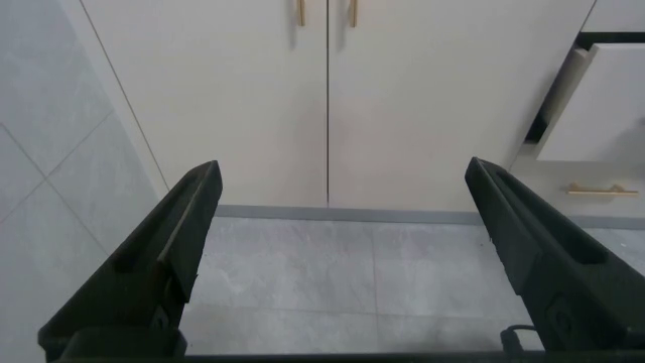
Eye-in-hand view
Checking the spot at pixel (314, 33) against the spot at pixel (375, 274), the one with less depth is the spot at pixel (314, 33).
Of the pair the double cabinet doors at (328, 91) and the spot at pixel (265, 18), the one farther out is the double cabinet doors at (328, 91).
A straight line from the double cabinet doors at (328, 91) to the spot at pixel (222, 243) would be 535 millimetres long.
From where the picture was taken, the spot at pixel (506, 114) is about 635 millimetres away.
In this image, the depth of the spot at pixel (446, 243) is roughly 903 millimetres.
